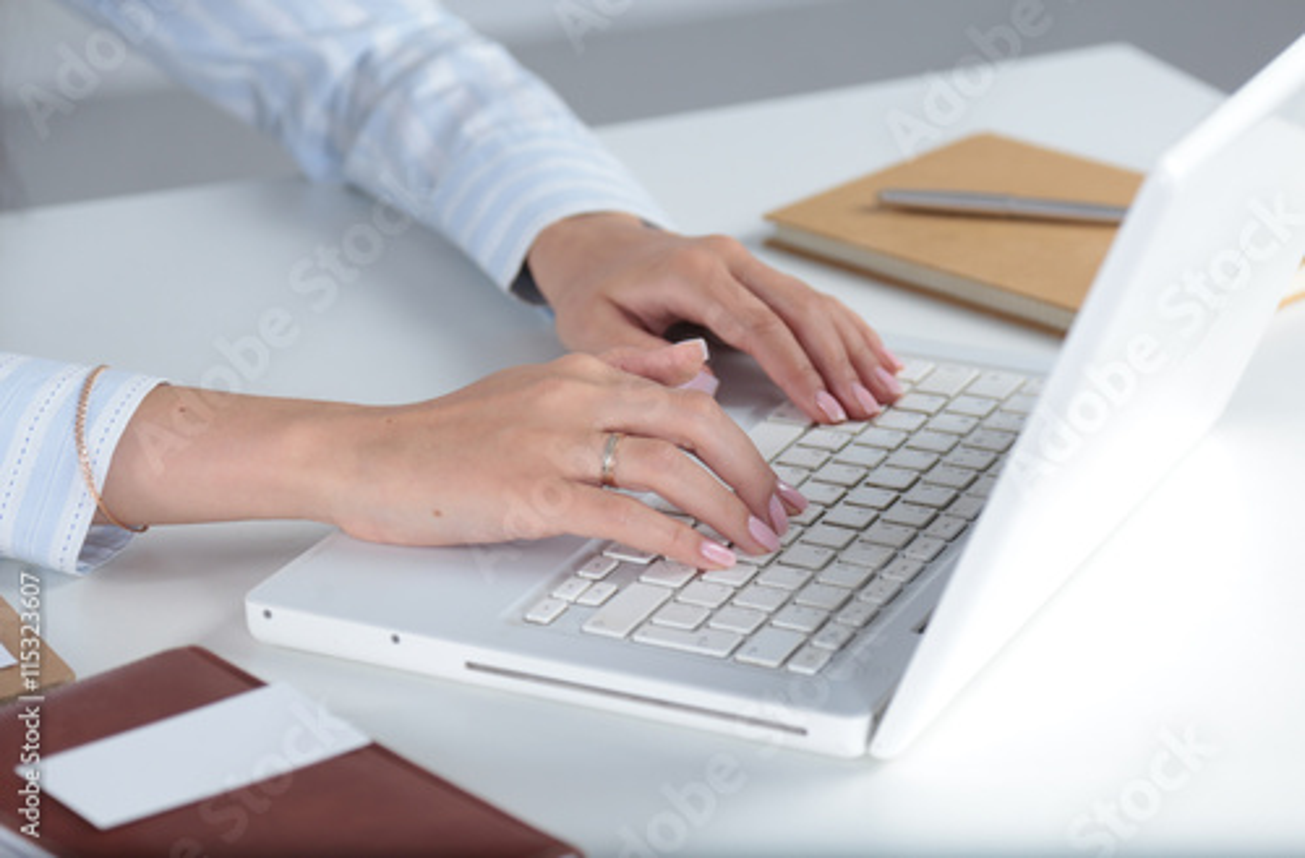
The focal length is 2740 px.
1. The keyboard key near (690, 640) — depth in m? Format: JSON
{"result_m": 0.922}
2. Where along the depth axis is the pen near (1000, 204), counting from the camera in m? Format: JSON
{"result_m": 1.303}
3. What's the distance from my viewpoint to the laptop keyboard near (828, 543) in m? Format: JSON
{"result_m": 0.986}
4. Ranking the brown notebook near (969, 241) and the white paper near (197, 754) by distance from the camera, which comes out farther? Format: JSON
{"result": "brown notebook"}
